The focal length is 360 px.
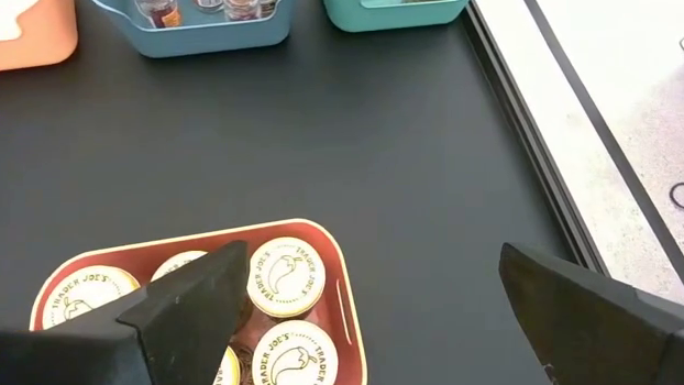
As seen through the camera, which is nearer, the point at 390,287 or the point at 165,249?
the point at 165,249

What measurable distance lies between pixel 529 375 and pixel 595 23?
7.199ft

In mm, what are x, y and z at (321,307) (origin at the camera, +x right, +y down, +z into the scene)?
(-17, 97, 300)

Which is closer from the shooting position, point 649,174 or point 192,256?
point 192,256

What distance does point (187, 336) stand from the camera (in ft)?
0.24

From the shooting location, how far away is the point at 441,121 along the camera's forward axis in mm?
420

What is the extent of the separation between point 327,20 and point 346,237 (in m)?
0.29

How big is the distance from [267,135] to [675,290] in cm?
165.1

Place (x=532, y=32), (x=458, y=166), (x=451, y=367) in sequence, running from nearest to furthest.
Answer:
(x=451, y=367) → (x=458, y=166) → (x=532, y=32)

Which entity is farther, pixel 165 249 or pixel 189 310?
pixel 165 249

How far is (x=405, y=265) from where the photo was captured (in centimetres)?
34.8

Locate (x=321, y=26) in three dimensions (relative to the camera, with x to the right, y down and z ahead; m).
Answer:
(-0.026, -0.211, 0.455)

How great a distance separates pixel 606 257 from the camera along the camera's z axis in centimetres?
131.4

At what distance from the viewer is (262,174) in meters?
0.37

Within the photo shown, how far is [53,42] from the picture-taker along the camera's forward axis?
361 millimetres

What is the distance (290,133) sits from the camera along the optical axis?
0.39 meters

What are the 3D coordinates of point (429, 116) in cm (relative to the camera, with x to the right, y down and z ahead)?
(10.3, -9.0, 42.1)

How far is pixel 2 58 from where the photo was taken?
0.35m

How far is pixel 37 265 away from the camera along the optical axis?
308 mm

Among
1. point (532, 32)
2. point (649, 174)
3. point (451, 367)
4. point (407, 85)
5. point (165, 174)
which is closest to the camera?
point (451, 367)

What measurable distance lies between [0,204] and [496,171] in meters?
0.50

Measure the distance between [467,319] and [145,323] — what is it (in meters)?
0.33

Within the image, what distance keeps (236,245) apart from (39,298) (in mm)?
218
